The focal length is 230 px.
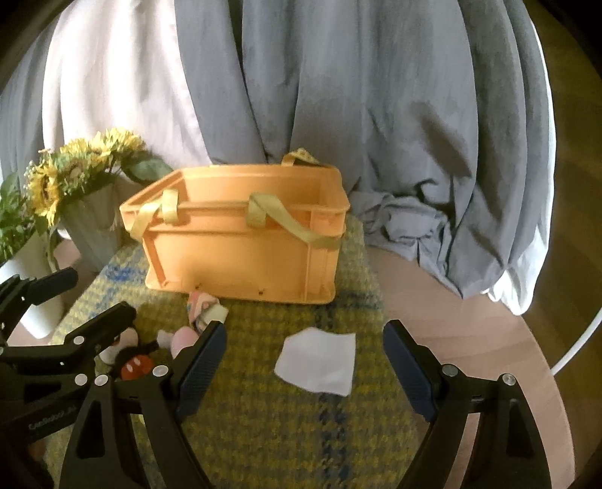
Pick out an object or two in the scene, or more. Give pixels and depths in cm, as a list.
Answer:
- white cloth (318, 361): 22.9 cm

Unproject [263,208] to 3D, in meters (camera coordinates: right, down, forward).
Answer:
(-0.039, -0.048, 0.215)

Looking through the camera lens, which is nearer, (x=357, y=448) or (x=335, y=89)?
(x=357, y=448)

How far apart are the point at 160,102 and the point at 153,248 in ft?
1.053

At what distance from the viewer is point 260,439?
0.529 feet

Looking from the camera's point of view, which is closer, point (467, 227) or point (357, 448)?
point (357, 448)

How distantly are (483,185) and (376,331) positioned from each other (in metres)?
0.289

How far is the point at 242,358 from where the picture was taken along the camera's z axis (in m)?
0.235

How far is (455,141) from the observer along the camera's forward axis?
269mm

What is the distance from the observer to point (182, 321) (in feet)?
0.874

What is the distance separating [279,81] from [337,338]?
397mm

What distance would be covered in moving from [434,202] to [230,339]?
1.393 ft

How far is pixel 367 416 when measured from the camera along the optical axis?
0.183 m

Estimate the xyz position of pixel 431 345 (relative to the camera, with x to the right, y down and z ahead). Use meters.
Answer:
(0.170, 0.116, 0.261)

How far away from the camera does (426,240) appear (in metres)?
0.411

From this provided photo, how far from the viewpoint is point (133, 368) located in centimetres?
16.4

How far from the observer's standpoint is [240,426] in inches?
6.68
